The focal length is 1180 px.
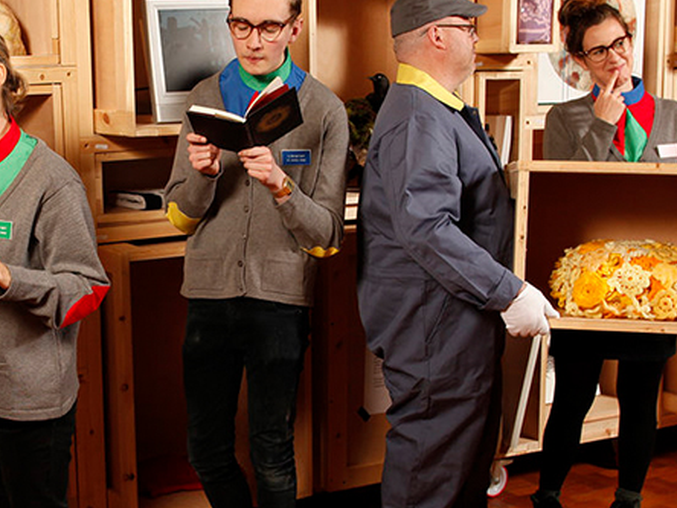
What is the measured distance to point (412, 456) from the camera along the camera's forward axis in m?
3.23

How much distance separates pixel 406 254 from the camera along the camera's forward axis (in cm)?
311

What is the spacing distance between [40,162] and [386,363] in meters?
1.13

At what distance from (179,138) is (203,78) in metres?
0.38

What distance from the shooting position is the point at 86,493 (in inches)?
138

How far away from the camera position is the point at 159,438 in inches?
163

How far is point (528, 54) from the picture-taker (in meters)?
4.38

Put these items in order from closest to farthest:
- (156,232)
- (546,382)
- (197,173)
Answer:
(197,173) → (156,232) → (546,382)

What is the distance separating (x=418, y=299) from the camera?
312 centimetres

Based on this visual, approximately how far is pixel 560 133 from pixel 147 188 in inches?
53.1

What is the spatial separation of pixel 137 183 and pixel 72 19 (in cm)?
80

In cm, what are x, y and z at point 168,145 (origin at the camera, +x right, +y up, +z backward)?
(-53, 34, -368)

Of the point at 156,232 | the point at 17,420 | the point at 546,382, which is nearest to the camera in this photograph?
the point at 17,420

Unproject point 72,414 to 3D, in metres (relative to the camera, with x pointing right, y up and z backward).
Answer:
(-0.62, -0.37, -2.70)

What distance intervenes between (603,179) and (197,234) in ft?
4.09

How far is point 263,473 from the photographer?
10.4 feet

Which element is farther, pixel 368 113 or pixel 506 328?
pixel 368 113

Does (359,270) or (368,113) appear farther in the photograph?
(368,113)

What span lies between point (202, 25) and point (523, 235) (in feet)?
3.79

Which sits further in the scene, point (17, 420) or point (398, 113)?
point (398, 113)

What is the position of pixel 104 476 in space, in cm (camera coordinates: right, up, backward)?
(-71, -68, -355)

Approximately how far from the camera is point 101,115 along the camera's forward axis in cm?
340

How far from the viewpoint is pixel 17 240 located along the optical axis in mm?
2540
